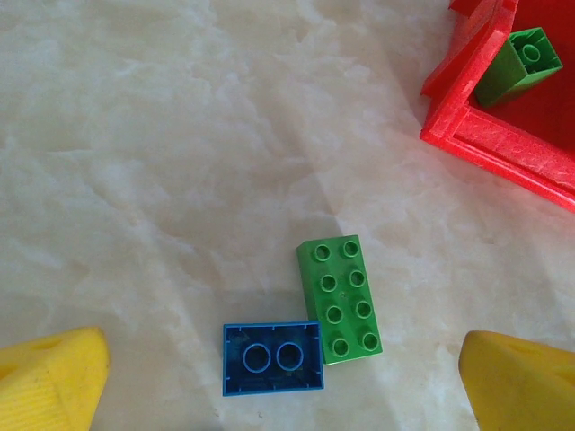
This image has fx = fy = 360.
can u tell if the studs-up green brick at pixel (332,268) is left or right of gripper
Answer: Right, judging by the image.
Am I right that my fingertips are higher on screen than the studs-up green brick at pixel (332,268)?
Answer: No.
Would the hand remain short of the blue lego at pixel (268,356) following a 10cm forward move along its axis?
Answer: no
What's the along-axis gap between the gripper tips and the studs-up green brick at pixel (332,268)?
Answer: 0.088m ahead.
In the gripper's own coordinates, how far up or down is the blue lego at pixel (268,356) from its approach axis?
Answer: It's 0.061m down in the gripper's frame.
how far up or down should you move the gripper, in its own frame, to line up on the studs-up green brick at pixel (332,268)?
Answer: It's 0.034m down.
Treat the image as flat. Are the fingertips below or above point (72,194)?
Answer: In the image, the fingertips are below point (72,194).
